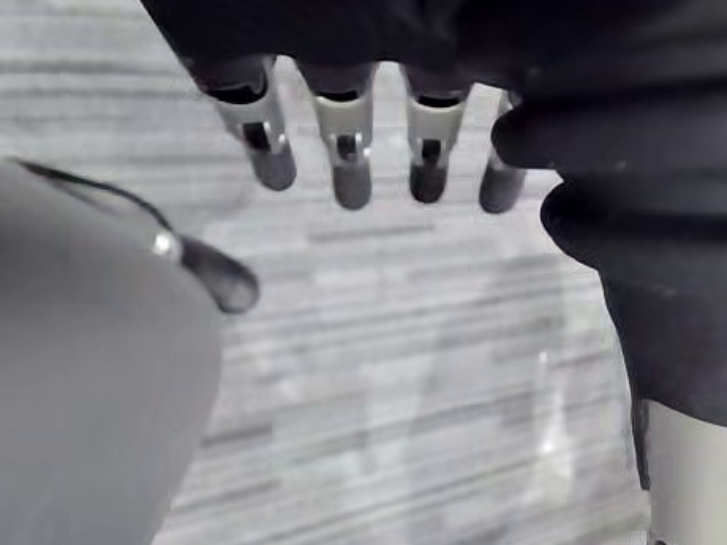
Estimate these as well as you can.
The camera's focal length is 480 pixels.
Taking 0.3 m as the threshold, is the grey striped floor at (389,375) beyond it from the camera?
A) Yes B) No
A

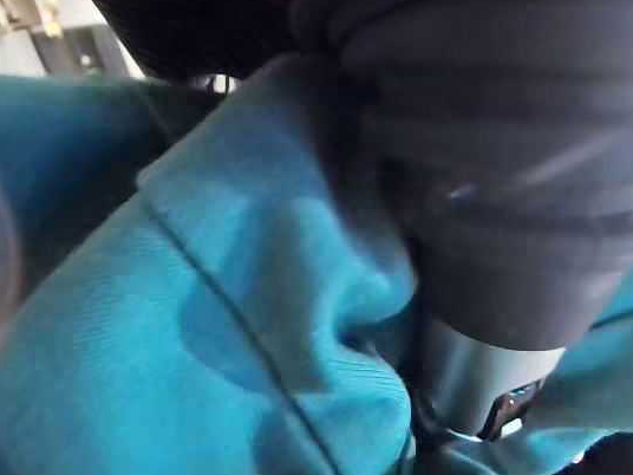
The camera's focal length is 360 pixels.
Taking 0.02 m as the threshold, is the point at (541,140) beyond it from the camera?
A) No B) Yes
B

